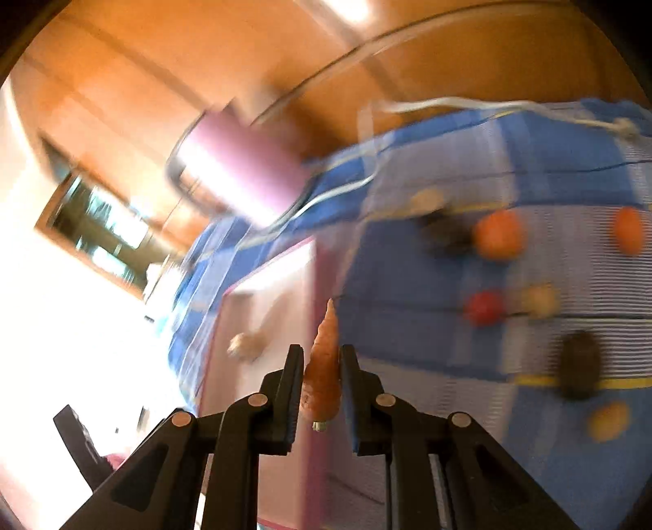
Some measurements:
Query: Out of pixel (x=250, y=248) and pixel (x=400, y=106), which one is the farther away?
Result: Pixel (x=250, y=248) is more distant.
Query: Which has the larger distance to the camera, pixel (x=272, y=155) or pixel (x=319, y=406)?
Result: Pixel (x=272, y=155), by depth.
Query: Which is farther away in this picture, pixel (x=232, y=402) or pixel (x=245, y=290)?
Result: The more distant is pixel (x=245, y=290).
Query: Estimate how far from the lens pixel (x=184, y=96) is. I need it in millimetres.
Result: That's 418 mm.
